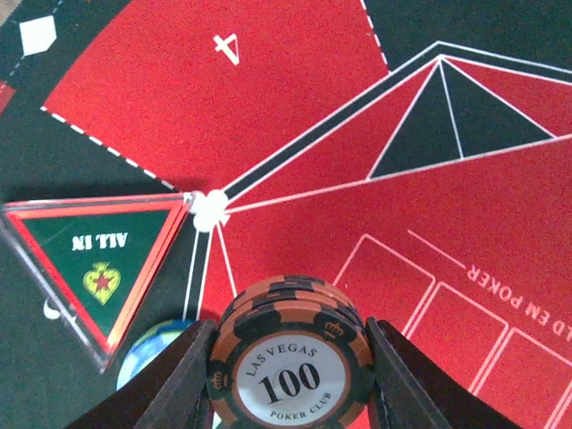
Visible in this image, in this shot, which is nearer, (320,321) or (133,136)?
(320,321)

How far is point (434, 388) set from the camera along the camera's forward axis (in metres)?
0.06

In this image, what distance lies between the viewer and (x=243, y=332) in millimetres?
79

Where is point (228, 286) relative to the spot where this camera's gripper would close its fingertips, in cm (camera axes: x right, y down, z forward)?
(-2.3, -0.7, 3.7)

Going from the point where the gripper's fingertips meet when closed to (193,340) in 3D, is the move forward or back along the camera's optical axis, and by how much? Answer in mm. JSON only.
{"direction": "back", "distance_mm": 18}

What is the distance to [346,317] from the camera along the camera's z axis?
0.08 meters

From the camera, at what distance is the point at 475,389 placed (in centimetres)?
14.2

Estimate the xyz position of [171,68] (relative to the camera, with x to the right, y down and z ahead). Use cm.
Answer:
(-4.3, -5.5, 13.0)

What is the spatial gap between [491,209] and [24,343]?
187 millimetres

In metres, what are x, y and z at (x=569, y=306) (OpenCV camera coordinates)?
(0.120, 0.039, 0.145)

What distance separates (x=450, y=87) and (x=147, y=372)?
0.14 metres

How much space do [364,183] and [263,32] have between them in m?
0.07

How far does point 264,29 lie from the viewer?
0.13m

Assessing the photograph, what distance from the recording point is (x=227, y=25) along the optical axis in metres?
0.13

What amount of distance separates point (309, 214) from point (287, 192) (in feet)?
0.04

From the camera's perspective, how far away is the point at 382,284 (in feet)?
0.45

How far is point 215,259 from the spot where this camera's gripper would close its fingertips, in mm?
49

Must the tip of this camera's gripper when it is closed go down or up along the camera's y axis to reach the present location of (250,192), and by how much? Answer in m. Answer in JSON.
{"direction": "up", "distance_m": 0.043}

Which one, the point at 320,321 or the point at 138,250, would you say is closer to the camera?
the point at 320,321

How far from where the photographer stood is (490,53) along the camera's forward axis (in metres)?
0.14

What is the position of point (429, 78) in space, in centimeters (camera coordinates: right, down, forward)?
(5.8, -5.5, 13.9)

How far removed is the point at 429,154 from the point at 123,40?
0.411 feet

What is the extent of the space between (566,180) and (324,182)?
0.10 meters

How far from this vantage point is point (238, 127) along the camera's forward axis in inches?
5.22

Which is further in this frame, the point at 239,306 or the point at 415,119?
the point at 415,119
